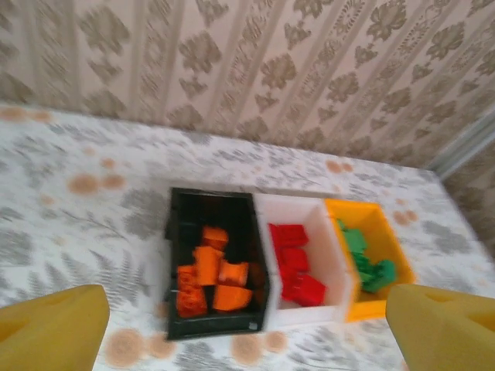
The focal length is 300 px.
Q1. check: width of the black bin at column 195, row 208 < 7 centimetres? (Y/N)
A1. N

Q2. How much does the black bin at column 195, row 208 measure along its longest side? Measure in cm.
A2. 18.0

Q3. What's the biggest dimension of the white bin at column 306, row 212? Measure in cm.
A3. 18.0

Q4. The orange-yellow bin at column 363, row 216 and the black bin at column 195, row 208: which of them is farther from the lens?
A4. orange-yellow bin

